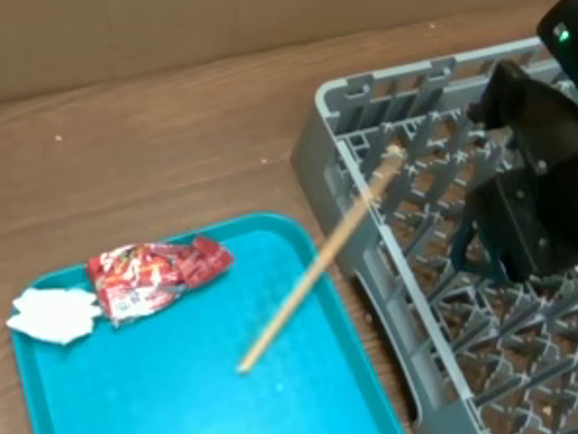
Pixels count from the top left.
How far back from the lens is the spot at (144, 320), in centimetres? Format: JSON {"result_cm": 59.0}
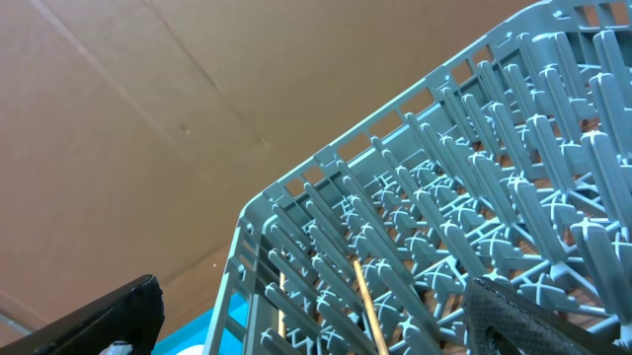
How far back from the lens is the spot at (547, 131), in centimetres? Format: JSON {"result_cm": 22.8}
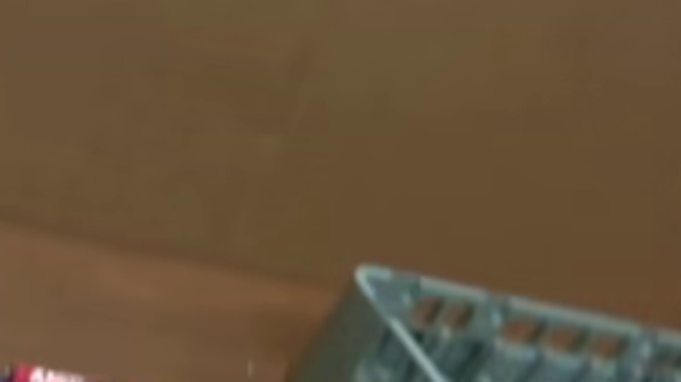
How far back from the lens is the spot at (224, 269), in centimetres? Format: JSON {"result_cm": 74.2}
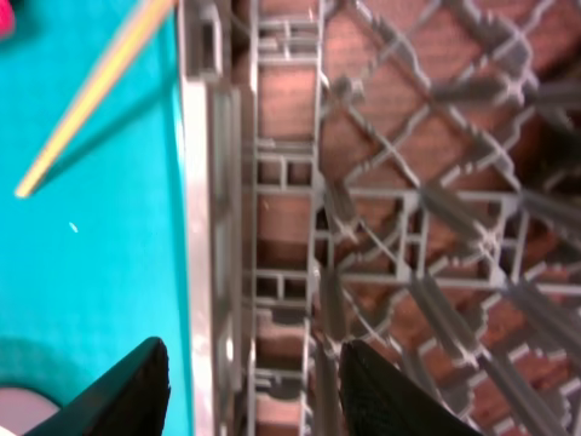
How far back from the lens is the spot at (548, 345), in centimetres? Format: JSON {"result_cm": 24.9}
